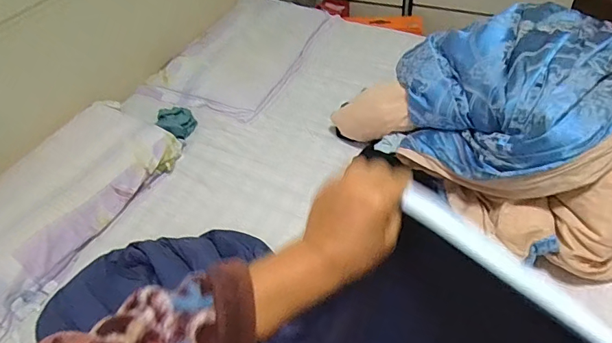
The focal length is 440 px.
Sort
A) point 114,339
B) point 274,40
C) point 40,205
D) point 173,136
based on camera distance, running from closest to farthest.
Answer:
1. point 114,339
2. point 40,205
3. point 173,136
4. point 274,40

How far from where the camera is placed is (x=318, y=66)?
68.71 inches

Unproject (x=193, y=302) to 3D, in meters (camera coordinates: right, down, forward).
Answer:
(-0.080, 0.093, 0.316)

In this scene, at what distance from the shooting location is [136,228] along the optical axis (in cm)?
131.3

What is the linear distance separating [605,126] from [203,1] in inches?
66.40

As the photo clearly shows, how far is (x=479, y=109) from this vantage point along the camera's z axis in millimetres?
1057

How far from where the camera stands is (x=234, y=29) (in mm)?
1821

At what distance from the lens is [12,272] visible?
3.644ft

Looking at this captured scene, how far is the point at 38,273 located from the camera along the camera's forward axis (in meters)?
1.164

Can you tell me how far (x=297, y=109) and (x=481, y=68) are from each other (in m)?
0.668

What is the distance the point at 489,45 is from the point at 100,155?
3.680 feet

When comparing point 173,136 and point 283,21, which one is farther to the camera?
point 283,21

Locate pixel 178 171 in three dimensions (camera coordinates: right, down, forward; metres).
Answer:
(-0.404, -0.001, 1.403)

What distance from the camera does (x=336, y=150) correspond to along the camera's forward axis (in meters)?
1.390

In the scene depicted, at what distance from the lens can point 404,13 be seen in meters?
2.463

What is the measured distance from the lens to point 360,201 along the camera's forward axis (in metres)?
0.372

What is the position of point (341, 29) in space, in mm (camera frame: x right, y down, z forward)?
(148, -602, 1857)

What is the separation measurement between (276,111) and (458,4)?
1.331 meters

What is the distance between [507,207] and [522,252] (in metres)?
0.108

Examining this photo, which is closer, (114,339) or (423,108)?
(114,339)

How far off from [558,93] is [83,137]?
1276 mm

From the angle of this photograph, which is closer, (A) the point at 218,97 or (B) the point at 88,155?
(B) the point at 88,155

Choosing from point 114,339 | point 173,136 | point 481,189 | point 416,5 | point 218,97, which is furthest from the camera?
point 416,5
